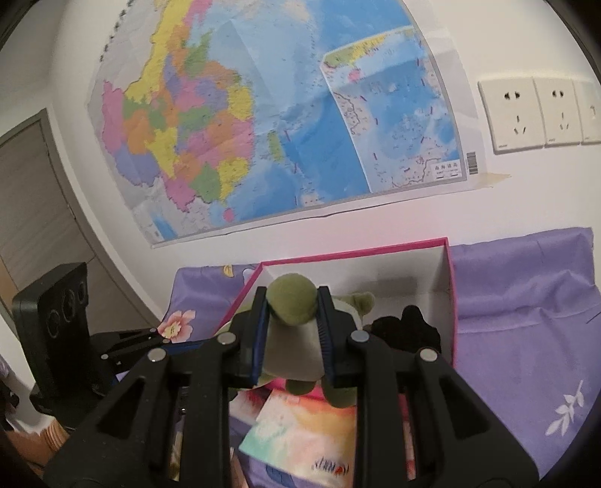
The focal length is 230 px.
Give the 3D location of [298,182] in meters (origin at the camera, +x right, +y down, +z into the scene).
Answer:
(0.010, -0.080, 0.328)

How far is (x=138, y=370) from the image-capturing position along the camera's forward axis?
5.9 centimetres

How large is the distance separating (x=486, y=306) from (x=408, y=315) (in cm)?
12.9

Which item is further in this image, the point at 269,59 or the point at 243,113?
the point at 243,113

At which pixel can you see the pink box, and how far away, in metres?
(356, 253), 0.290 metres

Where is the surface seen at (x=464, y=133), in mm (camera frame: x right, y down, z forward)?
(192, -117, 186)

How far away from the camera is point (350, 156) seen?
0.271 meters

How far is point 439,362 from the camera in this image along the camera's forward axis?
62 mm

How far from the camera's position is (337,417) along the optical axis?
161 millimetres

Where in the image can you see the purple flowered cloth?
(526,301)

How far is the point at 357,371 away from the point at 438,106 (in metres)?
0.257

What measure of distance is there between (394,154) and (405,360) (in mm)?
241

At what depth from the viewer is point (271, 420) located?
179 millimetres

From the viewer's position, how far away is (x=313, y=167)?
303 mm

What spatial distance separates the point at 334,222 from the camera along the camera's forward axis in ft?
1.134

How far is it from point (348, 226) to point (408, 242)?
9.4 centimetres

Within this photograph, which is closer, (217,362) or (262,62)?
(217,362)

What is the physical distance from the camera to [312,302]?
11.8 cm
